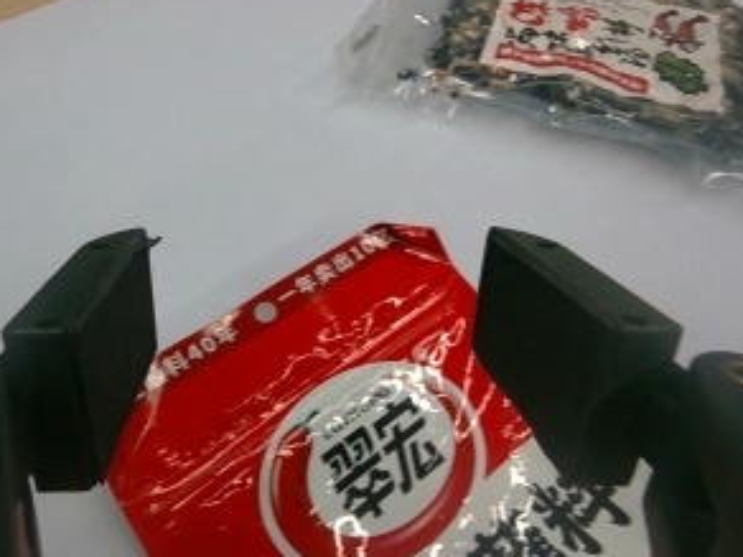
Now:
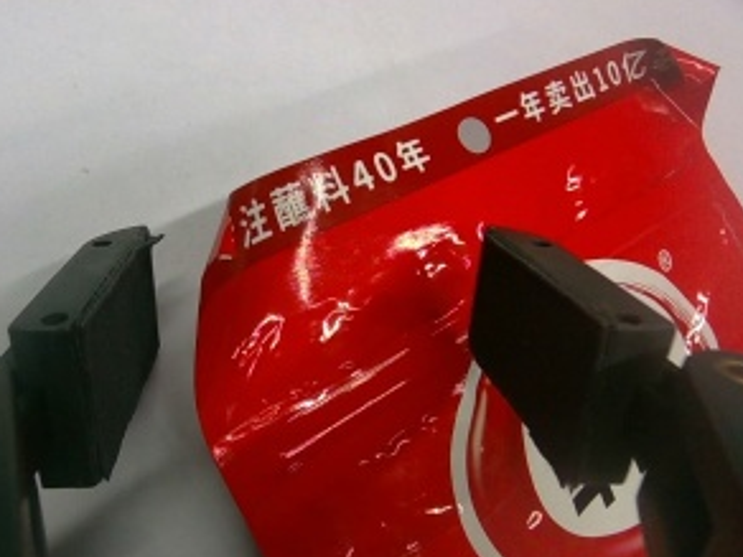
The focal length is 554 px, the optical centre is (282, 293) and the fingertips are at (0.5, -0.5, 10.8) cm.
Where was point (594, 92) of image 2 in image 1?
[352, 263]
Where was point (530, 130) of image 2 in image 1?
[304, 300]
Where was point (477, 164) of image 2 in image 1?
[267, 328]
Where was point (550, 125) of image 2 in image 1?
[320, 293]
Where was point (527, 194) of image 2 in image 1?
[303, 341]
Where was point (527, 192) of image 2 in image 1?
[303, 339]
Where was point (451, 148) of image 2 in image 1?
[251, 323]
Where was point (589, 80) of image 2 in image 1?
[347, 256]
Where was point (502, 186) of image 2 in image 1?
[288, 338]
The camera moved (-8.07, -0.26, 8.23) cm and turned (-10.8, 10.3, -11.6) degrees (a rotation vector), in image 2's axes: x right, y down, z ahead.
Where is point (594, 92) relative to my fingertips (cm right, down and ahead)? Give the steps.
Match in image 1: (352, 263)
Lens distortion: small
Without the rotation = (352, 263) rotated by (10.8, -10.3, 11.6) degrees = (268, 162)
Disparity in x = 268 − 594 = -326 px
Pixels from centre = 268 − 282 = -14 px
Depth = (focal length × move right − pixels from centre × move ahead) / disparity = (554 × (-8.07) − (-14) × 8.23) / (-326) = (-4470.78 − (-115.22)) / (-326) = -4355.56 / (-326) = 13.4 cm
Right of the camera = (x − centre x) × depth / focal length = (594 − 282) × 13.4 / 554 = 7.5 cm
Down from the camera = (y − centre y) × depth / focal length = (92 − 293) × 13.4 / 554 = -4.9 cm
From the fingertips = (right, down, depth) − fingertips = (7.5, -4.9, 13.4) − (0.5, -0.5, 10.8) = (7.0, -4.4, 2.6) cm
Between the fingers? no
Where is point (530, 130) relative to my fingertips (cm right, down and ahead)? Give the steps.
Match in image 1: (304, 300)
Lens distortion: small
Without the rotation = (304, 300) rotated by (10.8, -10.3, 11.6) degrees = (213, 189)
Disparity in x = 213 − 530 = -317 px
Pixels from centre = 213 − 282 = -69 px
Depth = (focal length × move right − pixels from centre × move ahead) / disparity = (554 × (-8.07) − (-69) × 8.23) / (-317) = (-4470.78 − (-567.87)) / (-317) = -3902.91 / (-317) = 12.3 cm
Right of the camera = (x − centre x) × depth / focal length = (530 − 282) × 12.3 / 554 = 5.5 cm
Down from the camera = (y − centre y) × depth / focal length = (130 − 293) × 12.3 / 554 = -3.6 cm
From the fingertips = (right, down, depth) − fingertips = (5.5, -3.6, 12.3) − (0.5, -0.5, 10.8) = (5.0, -3.1, 1.5) cm
Between the fingers? no
